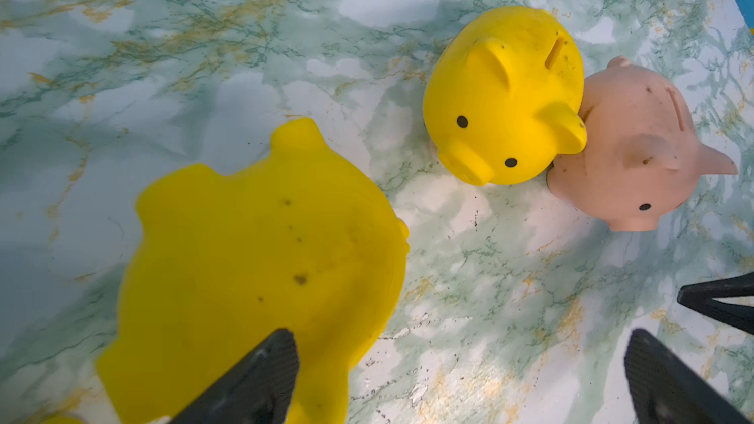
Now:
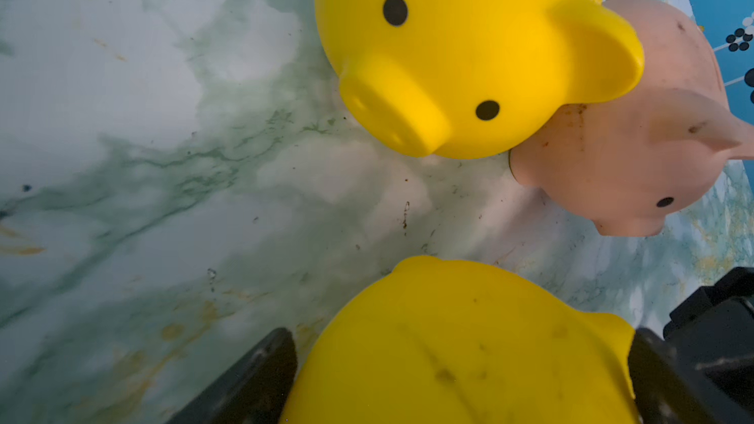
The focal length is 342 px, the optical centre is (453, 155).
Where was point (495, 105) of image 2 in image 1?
[514, 160]
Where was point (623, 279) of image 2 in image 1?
[652, 269]
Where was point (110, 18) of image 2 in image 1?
[332, 126]
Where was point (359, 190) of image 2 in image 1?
[448, 204]
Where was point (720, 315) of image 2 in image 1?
moved
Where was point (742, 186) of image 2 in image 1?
out of view
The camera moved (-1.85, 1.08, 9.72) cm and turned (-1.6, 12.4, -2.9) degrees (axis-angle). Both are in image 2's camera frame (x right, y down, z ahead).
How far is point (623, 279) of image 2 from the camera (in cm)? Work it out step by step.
In image 1: (652, 269)
Lens distortion: small
Without the rotation = (652, 269) rotated by (1.6, -12.4, 2.9) degrees = (557, 256)
Shift in x = 557 - 623 = -66 px
Pixels from centre = 557 - 453 = 104 px
Depth = (focal length × move right - pixels from centre × move ahead) / shift = (342 × (-1.85) - 104 × 9.72) / (-66) = (-632.7 - 1010.88) / (-66) = -1643.58 / (-66) = 24.9 cm
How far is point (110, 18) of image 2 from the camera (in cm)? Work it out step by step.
In image 1: (332, 126)
Lens distortion: small, but non-square pixels can throw off triangulation
Estimated depth ≈ 10.6 cm
